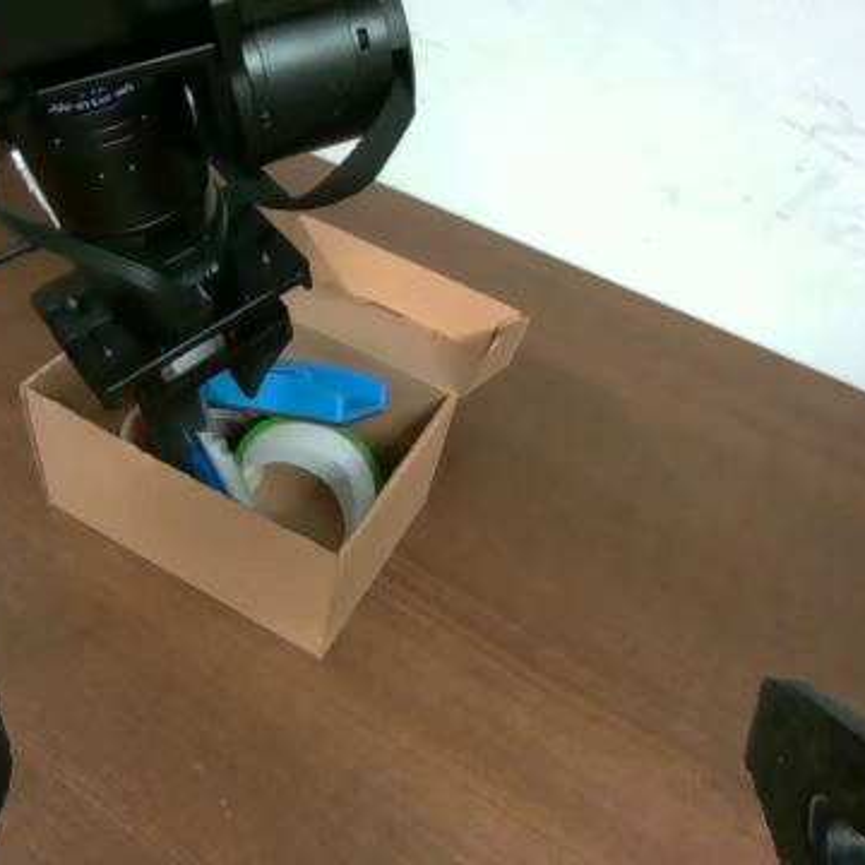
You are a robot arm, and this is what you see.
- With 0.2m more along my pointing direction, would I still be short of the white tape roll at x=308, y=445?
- yes
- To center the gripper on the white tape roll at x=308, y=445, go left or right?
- left
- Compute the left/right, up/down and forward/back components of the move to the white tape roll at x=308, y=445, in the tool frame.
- left by 0.047m, then down by 0.127m, then forward by 0.340m
